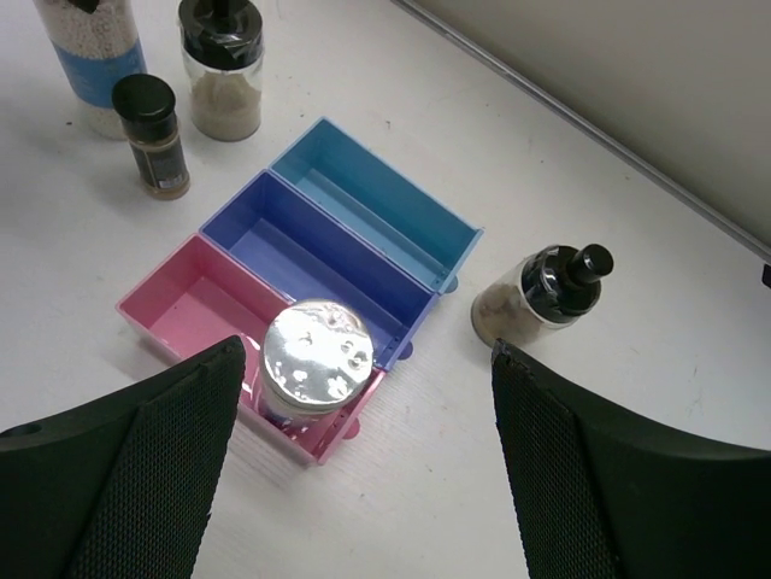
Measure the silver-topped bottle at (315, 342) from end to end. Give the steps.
Real size ≈ 6.0 cm
Edge pixels: (315, 300), (315, 419)
Size in pixels = 419 - 300 = 119 px
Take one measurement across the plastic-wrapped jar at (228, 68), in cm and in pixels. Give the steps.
Real size ≈ 5.9 cm
Edge pixels: (187, 71), (262, 67)
Size in pixels = √((262 - 187)² + (71 - 67)²) = 75 px
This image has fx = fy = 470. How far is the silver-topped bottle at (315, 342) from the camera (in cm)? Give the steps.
Distance from the camera = focal length · real size / size in pixels = 470 · 6.0 / 119 = 23.7 cm
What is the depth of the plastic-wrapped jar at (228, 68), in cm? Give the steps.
Distance from the camera = focal length · real size / size in pixels = 470 · 5.9 / 75 = 37.0 cm
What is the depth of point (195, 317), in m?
0.377
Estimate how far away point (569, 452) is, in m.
0.085
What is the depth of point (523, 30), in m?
0.587
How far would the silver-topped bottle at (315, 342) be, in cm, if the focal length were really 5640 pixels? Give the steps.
Distance from the camera = focal length · real size / size in pixels = 5640 · 6.0 / 119 = 284.4 cm
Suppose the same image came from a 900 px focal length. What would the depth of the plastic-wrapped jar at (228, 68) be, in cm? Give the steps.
Distance from the camera = focal length · real size / size in pixels = 900 · 5.9 / 75 = 70.8 cm
